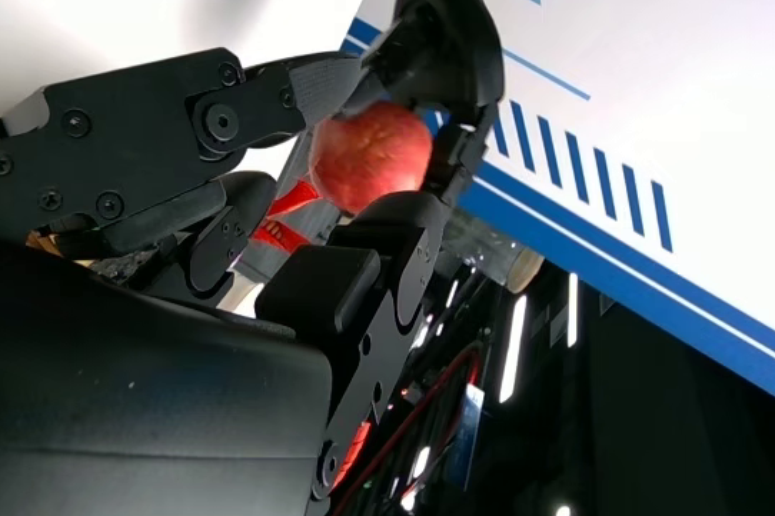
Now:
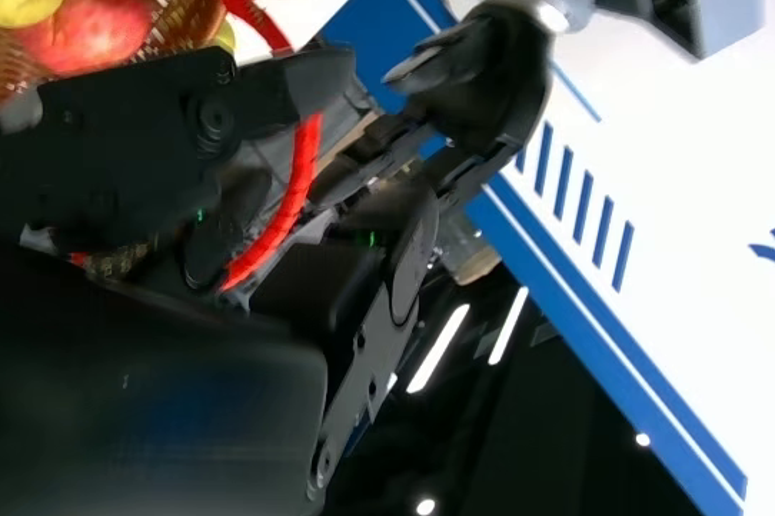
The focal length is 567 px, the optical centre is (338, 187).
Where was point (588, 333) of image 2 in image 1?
[657, 298]
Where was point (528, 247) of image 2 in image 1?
[565, 237]
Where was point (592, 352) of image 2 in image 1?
[669, 315]
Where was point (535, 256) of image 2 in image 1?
[575, 242]
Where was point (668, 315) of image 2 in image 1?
[727, 254]
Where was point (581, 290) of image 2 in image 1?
[634, 261]
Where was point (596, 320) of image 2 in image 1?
[661, 284]
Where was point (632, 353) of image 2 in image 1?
[708, 303]
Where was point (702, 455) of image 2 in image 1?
out of view
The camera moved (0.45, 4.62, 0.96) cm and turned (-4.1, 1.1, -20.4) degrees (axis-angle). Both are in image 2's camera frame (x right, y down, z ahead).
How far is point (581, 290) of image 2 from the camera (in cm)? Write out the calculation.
Match in image 1: (634, 261)
Lens distortion: small
With the camera's turn undone = (634, 261) rotated by (4.1, -1.1, 20.4) degrees = (581, 315)
Disparity in y = 315 - 290 = 25 px
Pixels from centre = 315 - 187 = 128 px
Depth = (focal length * move down - pixels from centre * move ahead) / disparity = (567 * 4.62 - 128 * 0.96) / 25 = (2619.54 - 122.88) / 25 = 2496.66 / 25 = 99.9 cm
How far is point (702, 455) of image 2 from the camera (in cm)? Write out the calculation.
Match in image 1: out of view, so can't triangulate
Estimated depth: about 100.1 cm
